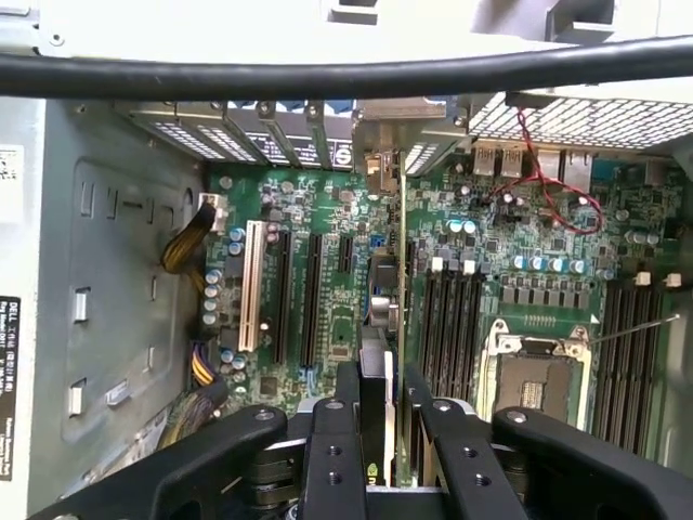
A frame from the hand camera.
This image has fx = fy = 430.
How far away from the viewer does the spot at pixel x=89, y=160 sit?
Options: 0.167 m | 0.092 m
0.167 m
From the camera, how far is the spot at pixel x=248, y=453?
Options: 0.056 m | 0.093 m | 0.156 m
0.093 m
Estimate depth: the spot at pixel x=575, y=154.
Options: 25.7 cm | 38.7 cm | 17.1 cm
25.7 cm
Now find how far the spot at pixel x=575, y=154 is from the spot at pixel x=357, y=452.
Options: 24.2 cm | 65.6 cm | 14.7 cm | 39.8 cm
24.2 cm
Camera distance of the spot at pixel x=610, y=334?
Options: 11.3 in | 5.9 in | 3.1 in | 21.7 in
11.3 in
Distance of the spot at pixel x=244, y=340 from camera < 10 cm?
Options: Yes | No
No
